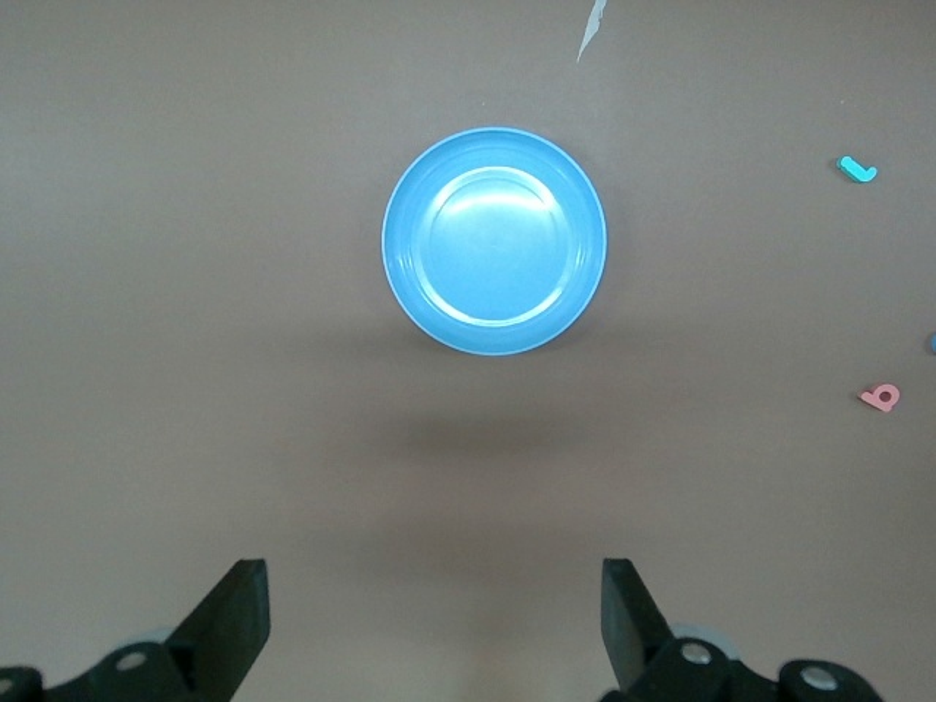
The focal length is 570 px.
<question>How far does the TCP still need to travel forward to reach the level of the blue plate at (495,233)? Report lengths in cm.</question>
<answer>36.4 cm.</answer>
<question>Need to align with the blue plate: what's my horizontal and vertical correction? Report lengths in cm.</question>
<answer>3.0 cm right; 14.3 cm up.</answer>
